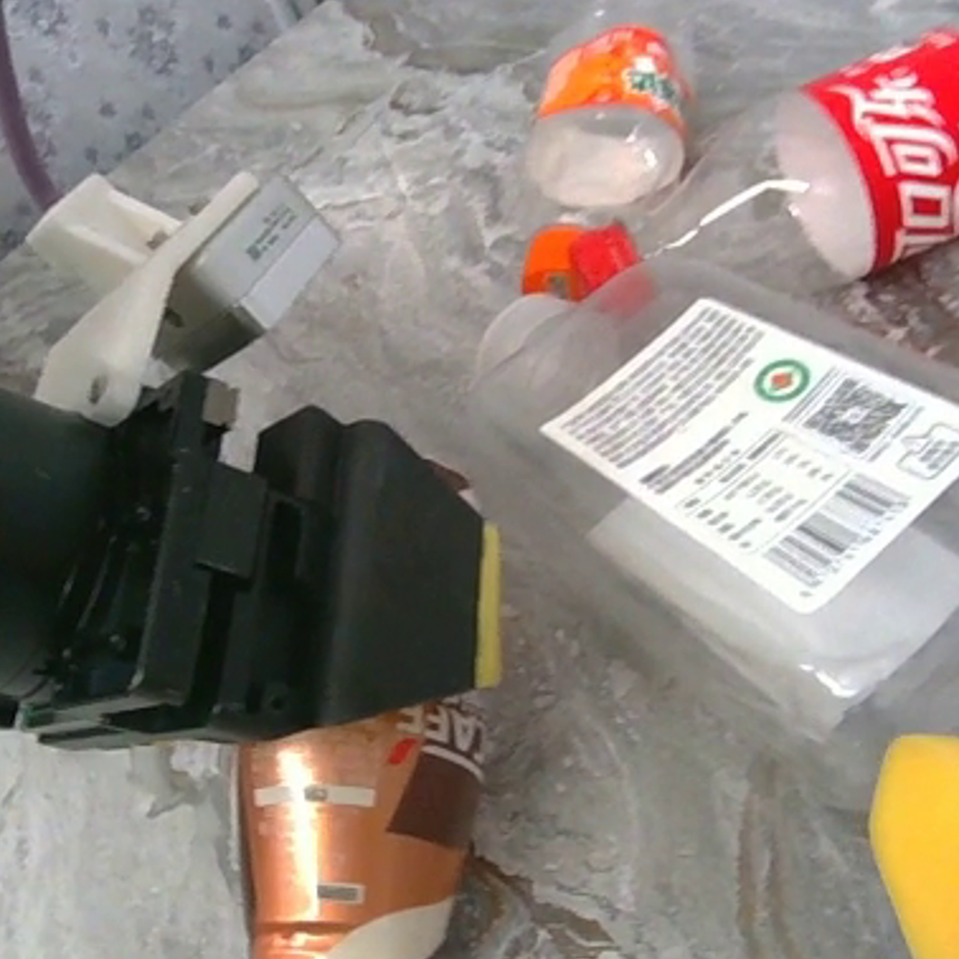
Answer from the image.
Prompt: From the end effector's own viewpoint, up or down to point at the red-labelled bottle @ (894,143)?
Response: up

Prompt: Which way to the red-labelled bottle @ (894,143) from the tool tip, left or right?
Response: right

Prompt: Which of the orange bottle @ (615,100) and the large white-labelled bottle @ (805,498) is closer to the fingertips of the robot arm?
Response: the large white-labelled bottle

